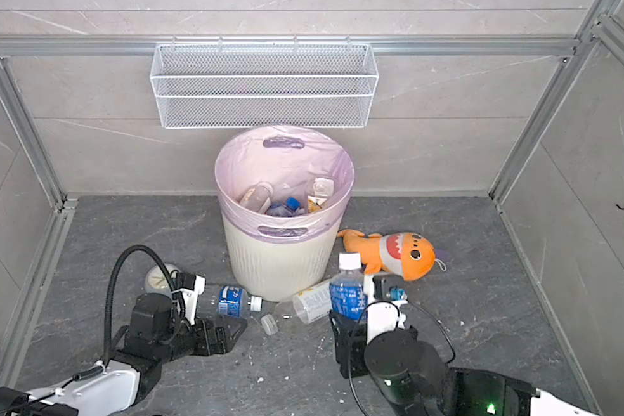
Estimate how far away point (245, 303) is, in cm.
97.8
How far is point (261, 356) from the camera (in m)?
0.946
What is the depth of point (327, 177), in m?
0.939
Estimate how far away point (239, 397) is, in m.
0.890
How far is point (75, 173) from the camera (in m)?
1.212
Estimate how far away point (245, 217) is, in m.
0.808
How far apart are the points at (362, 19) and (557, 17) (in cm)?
38.3
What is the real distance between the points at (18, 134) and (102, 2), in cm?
38.2
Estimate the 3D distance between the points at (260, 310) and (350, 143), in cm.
46.3
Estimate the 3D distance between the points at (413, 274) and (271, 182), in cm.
36.6
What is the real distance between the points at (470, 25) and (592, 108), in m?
0.300
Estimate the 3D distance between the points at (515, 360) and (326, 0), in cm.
80.4
